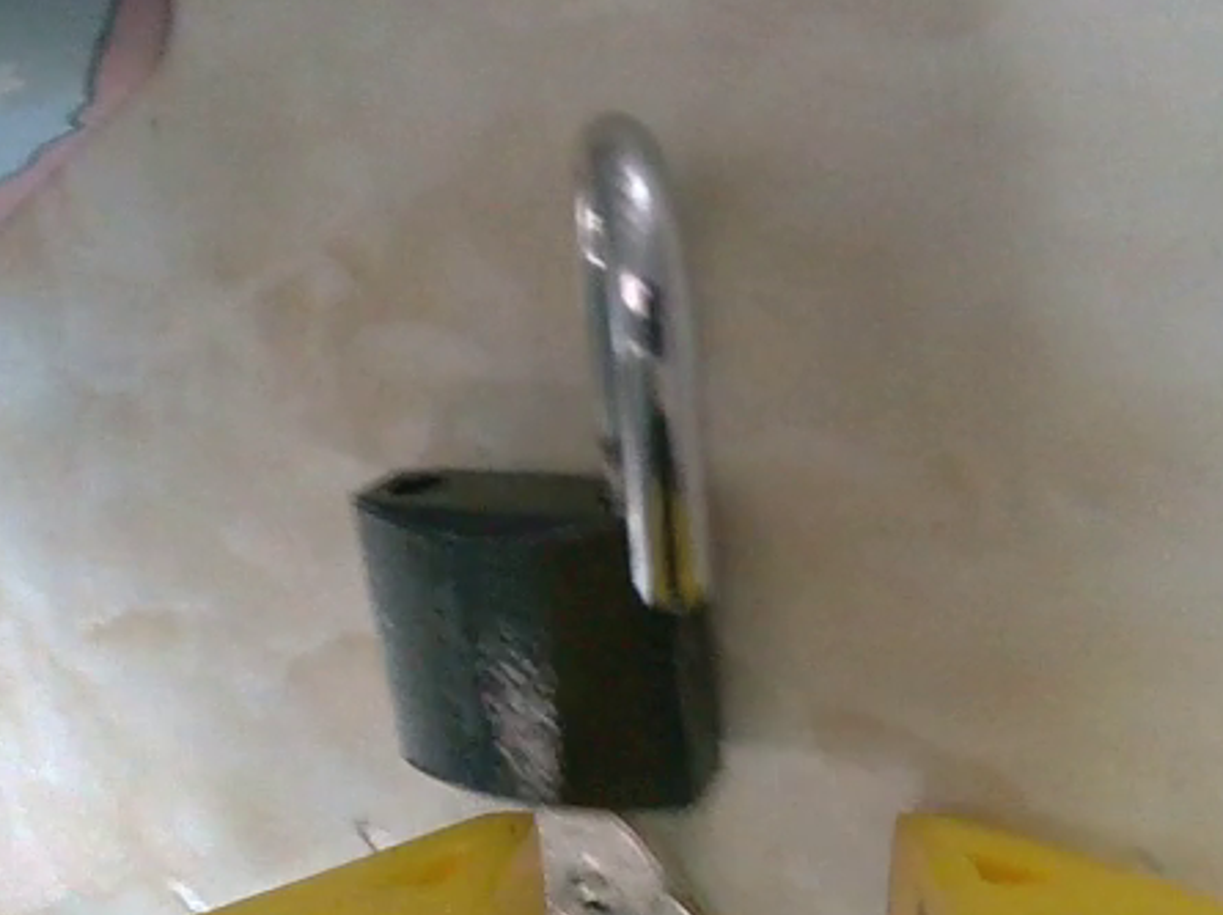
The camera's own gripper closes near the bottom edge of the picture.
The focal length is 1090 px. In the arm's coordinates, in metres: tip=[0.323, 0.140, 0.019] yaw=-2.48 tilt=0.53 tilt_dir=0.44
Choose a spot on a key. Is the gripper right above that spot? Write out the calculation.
Key: at (600, 891)
Spot straight below the gripper: (771, 804)
Error right in the picture ~ -0.021 m
Error up in the picture ~ -0.018 m
Picture right, in the arm's axes = (cos(yaw), sin(yaw)) = (cos(-2.48), sin(-2.48)) = (-0.789, -0.614)
Picture up, in the arm's axes = (-sin(yaw), cos(yaw)) = (0.614, -0.789)
Move = error right * picture right + error up * picture up = -0.021 * (-0.789, -0.614) + (-0.018) * (0.614, -0.789) = (0.006, 0.027) m
New position = tip + move = (0.323, 0.140) + (0.006, 0.027) = (0.329, 0.167) m
Length of the move = sqrt(0.006**2 + 0.027**2) = 0.028 m
Lined up (within 0.02 m)? 0.028 >= 0.02, so no
